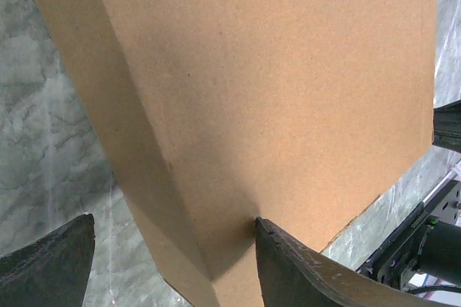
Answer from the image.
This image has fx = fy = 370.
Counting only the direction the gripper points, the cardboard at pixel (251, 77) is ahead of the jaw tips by 3.1 cm.
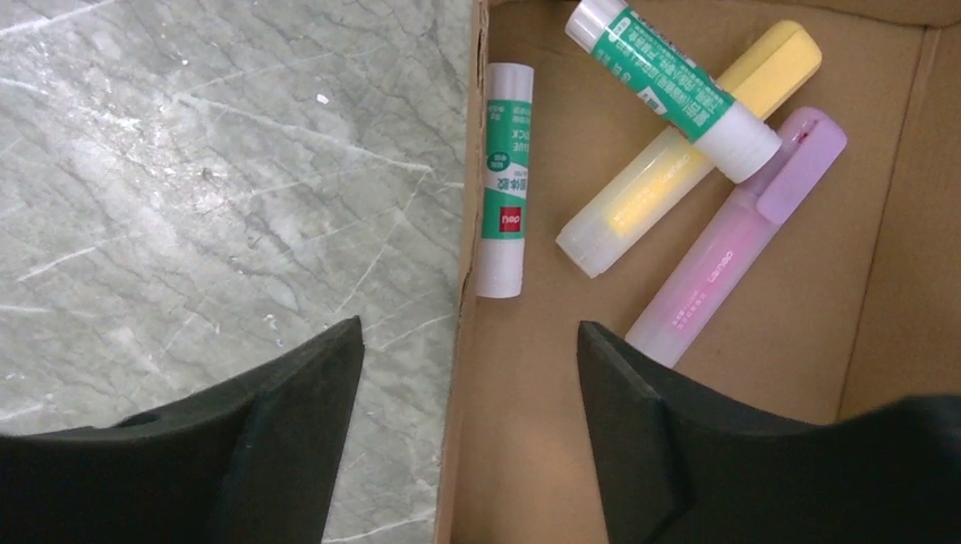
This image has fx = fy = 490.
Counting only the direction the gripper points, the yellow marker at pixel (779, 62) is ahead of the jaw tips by 8.6 cm.
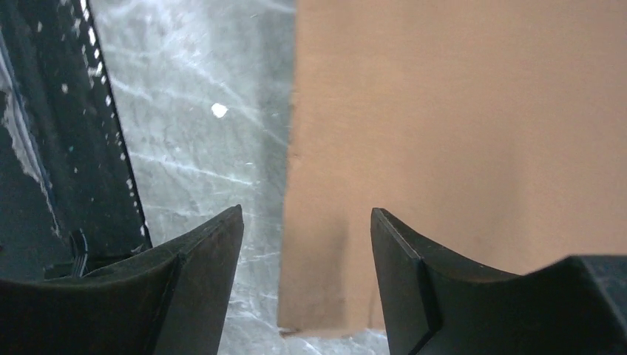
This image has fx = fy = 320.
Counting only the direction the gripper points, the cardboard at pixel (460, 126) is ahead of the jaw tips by 5.3 cm.
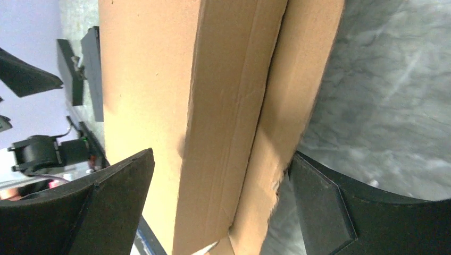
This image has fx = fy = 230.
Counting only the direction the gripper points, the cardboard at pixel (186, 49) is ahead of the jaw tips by 2.8 cm.
